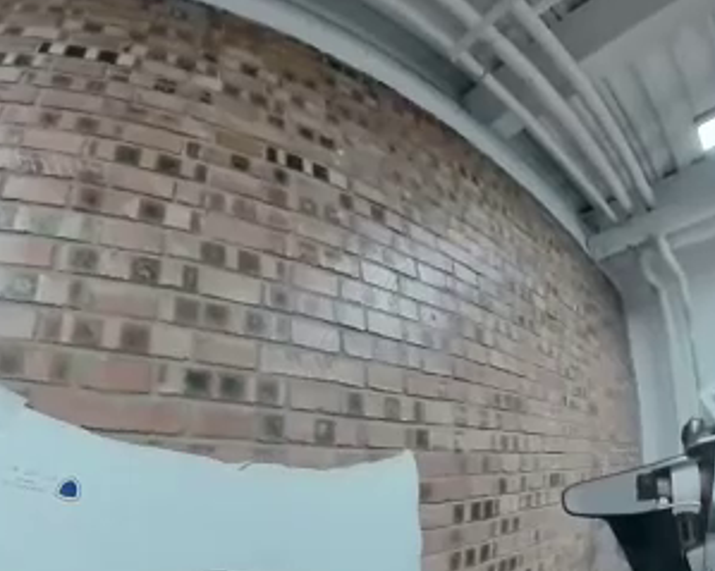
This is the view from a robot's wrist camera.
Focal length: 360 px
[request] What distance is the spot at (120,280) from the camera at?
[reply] about 49.8 centimetres
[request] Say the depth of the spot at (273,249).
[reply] about 72.2 centimetres
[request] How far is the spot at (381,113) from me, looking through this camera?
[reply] about 124.9 centimetres
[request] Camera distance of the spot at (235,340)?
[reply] about 58.8 centimetres
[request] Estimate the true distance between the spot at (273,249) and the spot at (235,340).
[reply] about 21.5 centimetres
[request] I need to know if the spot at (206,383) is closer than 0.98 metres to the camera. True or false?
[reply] true
